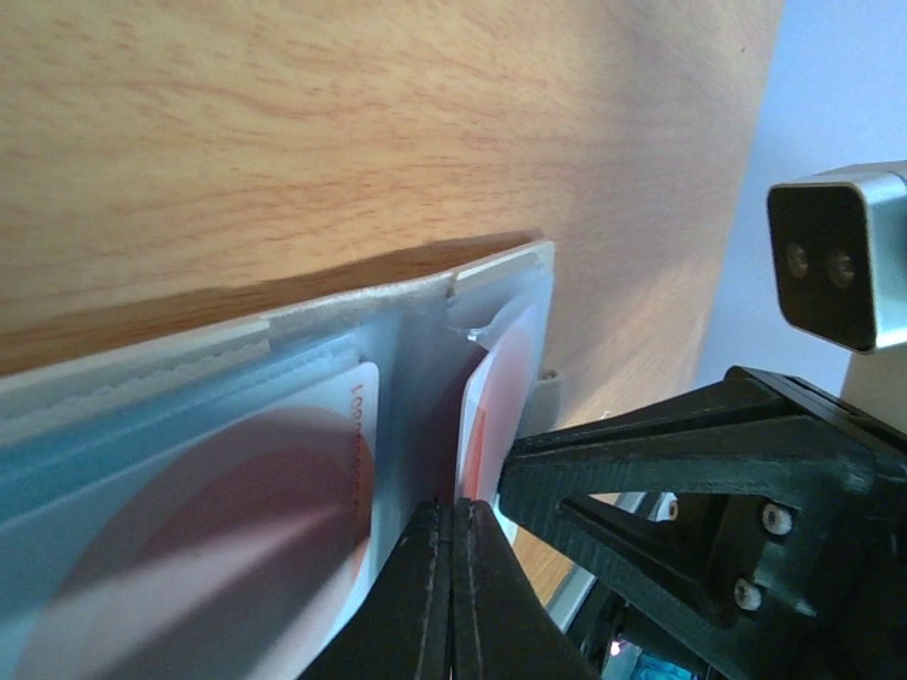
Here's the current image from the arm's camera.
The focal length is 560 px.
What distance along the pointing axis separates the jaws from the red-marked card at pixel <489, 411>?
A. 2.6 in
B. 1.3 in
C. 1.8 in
B
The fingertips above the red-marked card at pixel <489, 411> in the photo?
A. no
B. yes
A
